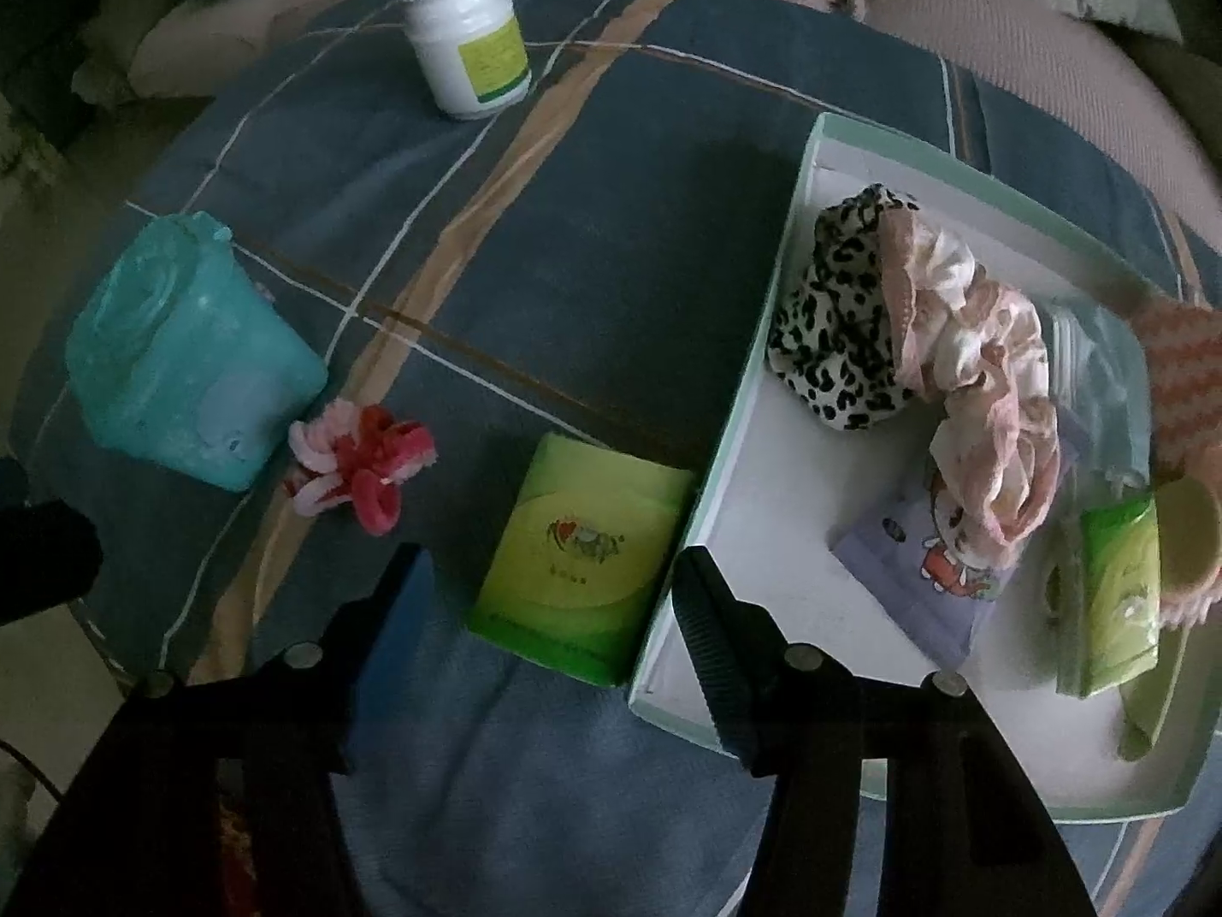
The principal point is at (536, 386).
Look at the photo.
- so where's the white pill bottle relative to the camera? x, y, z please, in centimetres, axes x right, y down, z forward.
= -3.9, -18.2, 20.3
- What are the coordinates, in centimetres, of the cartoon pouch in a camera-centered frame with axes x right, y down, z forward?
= 11.3, 4.7, 11.9
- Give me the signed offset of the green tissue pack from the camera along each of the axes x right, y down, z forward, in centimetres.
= 0.9, 4.0, 13.3
